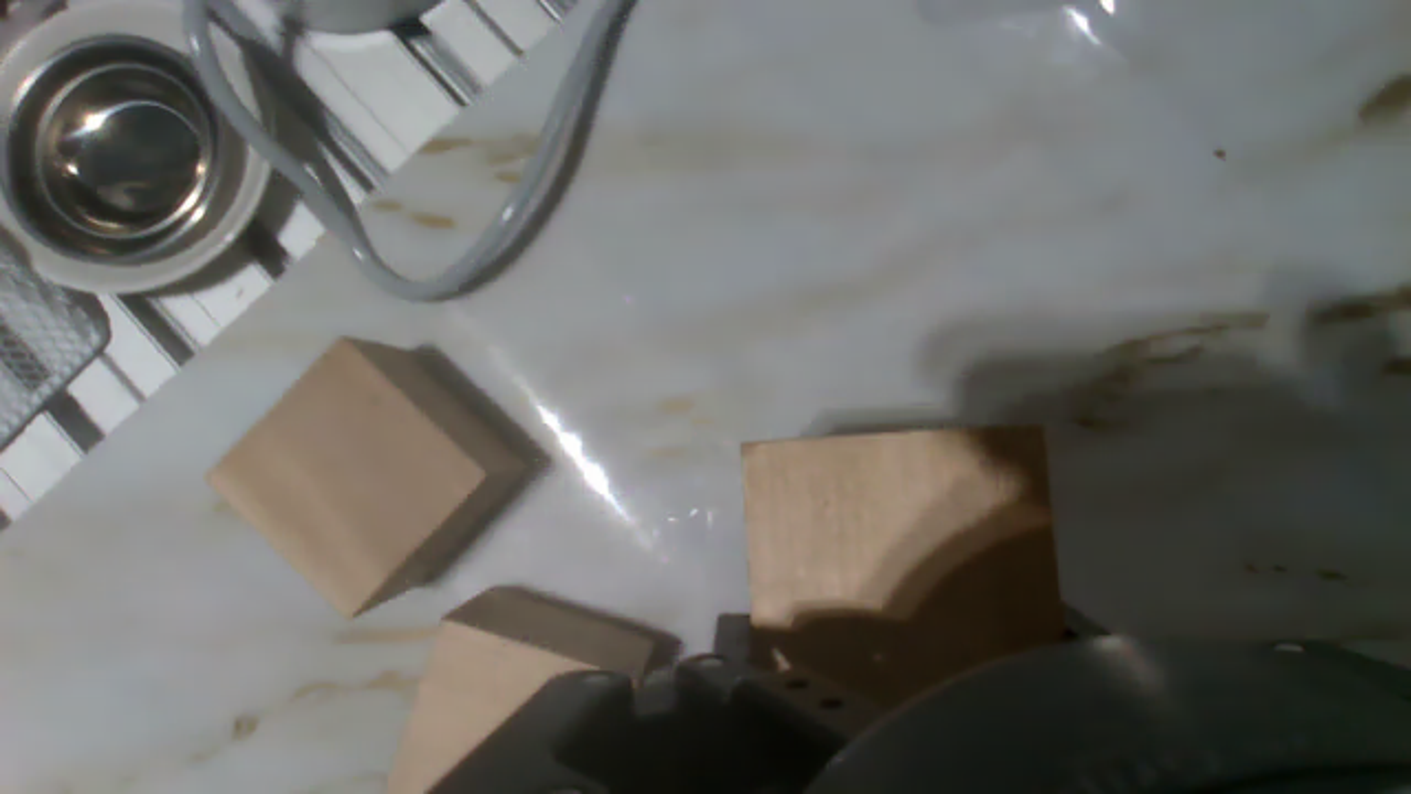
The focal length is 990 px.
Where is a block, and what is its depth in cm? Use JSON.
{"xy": [369, 473], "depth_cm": 29.1}
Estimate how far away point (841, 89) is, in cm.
35.1
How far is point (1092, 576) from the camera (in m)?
0.342
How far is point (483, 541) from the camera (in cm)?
34.7
